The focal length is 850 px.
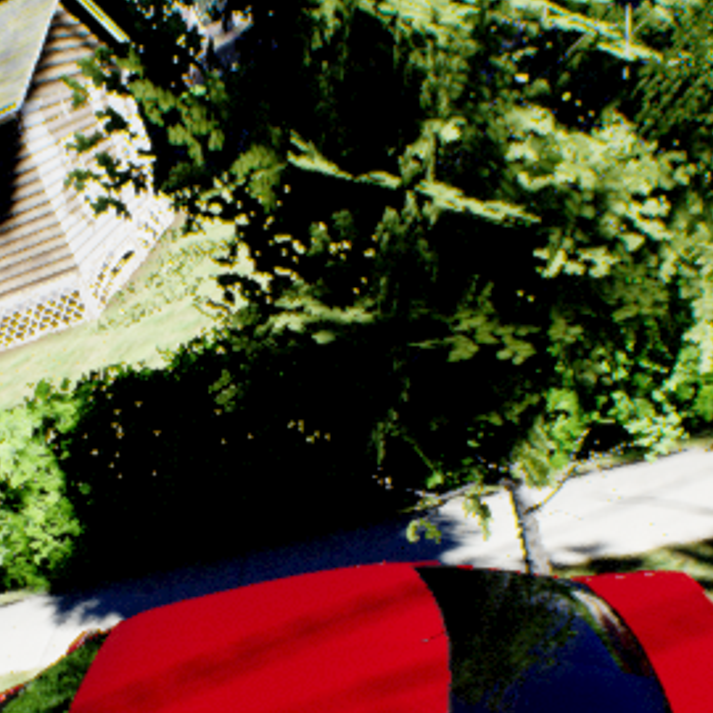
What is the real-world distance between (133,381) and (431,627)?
414cm

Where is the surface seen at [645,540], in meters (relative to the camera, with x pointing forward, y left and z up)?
(6.19, -1.90, -1.30)

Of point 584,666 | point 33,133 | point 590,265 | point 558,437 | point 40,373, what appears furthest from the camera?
point 33,133

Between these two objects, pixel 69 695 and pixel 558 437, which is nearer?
pixel 69 695

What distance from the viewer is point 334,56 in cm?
379

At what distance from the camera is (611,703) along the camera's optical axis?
330 cm

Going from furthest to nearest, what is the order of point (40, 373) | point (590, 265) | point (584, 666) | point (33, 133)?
point (33, 133)
point (40, 373)
point (590, 265)
point (584, 666)

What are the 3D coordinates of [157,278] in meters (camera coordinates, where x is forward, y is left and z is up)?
(20.41, 4.82, 1.81)

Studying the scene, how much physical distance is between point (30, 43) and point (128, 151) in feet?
23.9

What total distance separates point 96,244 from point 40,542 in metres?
13.6

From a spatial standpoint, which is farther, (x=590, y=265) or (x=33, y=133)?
(x=33, y=133)

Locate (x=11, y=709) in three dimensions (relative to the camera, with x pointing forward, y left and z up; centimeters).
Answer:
(419, 190, -195)

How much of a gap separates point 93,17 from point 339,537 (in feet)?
66.2

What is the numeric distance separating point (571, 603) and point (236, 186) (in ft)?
7.74

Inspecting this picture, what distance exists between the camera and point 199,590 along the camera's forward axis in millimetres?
6942

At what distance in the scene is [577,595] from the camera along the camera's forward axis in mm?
4020

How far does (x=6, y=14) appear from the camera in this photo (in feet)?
67.0

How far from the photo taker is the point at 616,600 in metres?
4.01

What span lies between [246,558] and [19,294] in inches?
520

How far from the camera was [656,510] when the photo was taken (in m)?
6.48

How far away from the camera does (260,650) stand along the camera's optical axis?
3503 millimetres

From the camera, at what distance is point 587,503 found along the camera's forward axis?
6.78 metres
